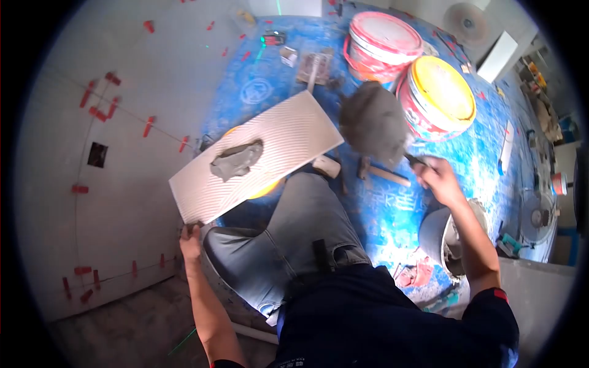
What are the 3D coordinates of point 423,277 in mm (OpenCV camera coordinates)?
(582, 420, 685)

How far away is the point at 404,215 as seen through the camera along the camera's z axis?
750mm

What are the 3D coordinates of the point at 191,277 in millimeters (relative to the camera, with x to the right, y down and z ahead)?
(-285, 228, 389)

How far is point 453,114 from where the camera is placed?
448 mm

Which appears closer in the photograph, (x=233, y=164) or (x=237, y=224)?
(x=233, y=164)

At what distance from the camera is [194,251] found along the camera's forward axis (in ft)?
1.466

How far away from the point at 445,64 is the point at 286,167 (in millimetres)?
781

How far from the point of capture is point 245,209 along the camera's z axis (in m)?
0.777

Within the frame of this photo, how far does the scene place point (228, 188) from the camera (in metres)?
0.549

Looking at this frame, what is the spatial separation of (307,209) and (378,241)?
40.0cm

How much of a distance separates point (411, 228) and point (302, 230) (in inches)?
21.81

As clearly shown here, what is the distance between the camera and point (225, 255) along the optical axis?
50.0 centimetres

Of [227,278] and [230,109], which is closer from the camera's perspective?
[227,278]

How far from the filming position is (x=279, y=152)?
0.558m

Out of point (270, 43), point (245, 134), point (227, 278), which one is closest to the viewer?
point (227, 278)

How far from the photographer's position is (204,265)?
2.453 ft

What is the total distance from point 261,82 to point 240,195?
25.66 inches

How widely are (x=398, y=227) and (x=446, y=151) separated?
503 millimetres

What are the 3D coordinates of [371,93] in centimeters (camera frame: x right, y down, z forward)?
(11.5, -15.6, 26.3)

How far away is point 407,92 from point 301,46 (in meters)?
0.662

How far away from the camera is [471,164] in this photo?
2.444ft

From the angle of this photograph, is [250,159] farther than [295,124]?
No

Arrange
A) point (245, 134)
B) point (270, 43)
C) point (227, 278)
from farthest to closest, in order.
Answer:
point (270, 43)
point (245, 134)
point (227, 278)
